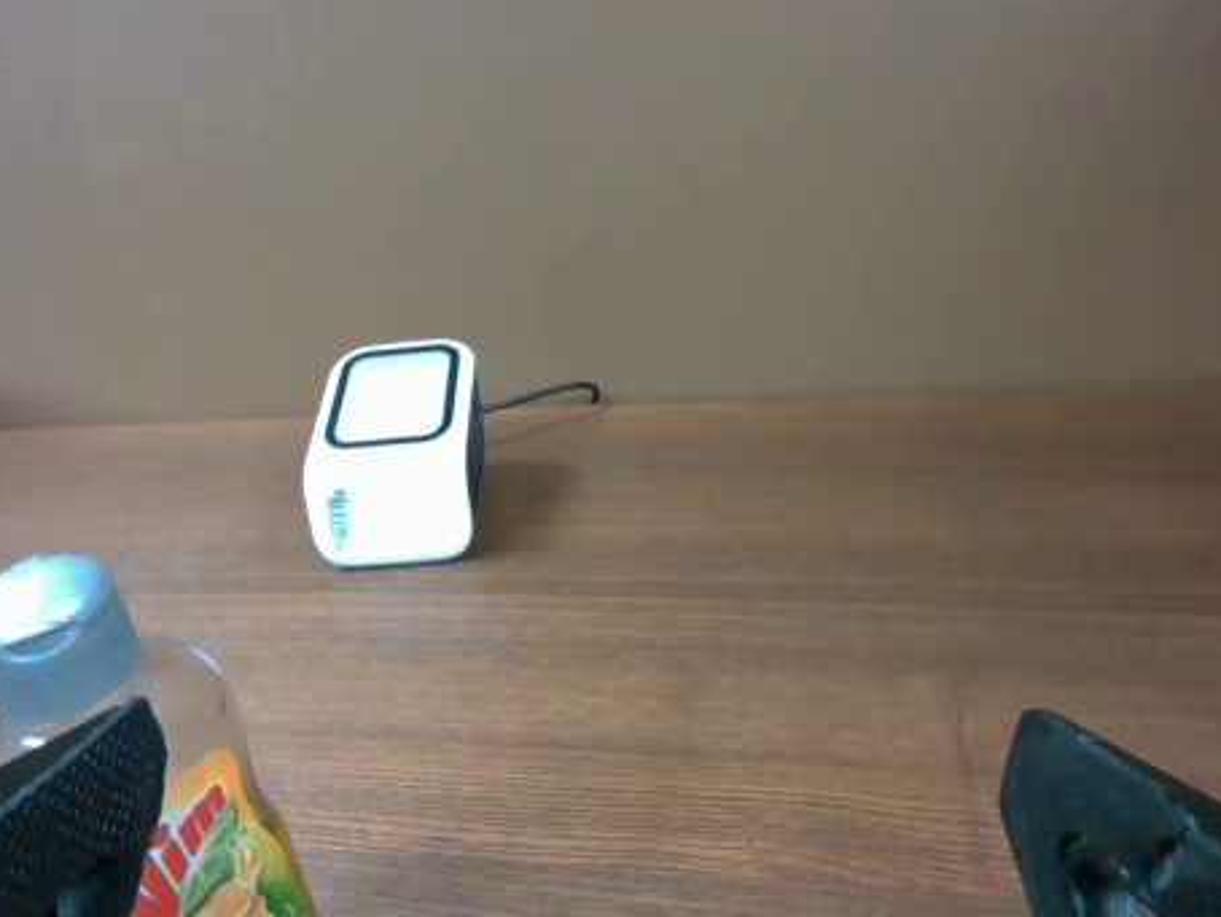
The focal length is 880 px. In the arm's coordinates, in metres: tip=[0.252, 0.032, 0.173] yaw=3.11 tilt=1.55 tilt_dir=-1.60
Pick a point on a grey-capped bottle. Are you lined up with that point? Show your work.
Grey-capped bottle: pixel (63, 660)
Going straight down, the gripper lands: below the picture
Gap right in the picture ~ -0.107 m
Gap up in the picture ~ 0.064 m
Picture right, in the arm's axes = (cos(yaw), sin(yaw)) = (cos(3.11), sin(3.11)) = (-1.000, 0.032)
Picture up, in the arm's axes = (-sin(yaw), cos(yaw)) = (-0.032, -1.000)
Move = gap right * picture right + gap up * picture up = -0.107 * (-1.000, 0.032) + 0.064 * (-0.032, -1.000) = (0.105, -0.067) m
Target = tip + move = (0.252, 0.032) + (0.105, -0.067) = (0.357, -0.035) m
Distance to move = sqrt(0.105**2 + (-0.067)**2) = 0.125 m
Lined up (within 0.02 m)? 0.125 >= 0.02, so no
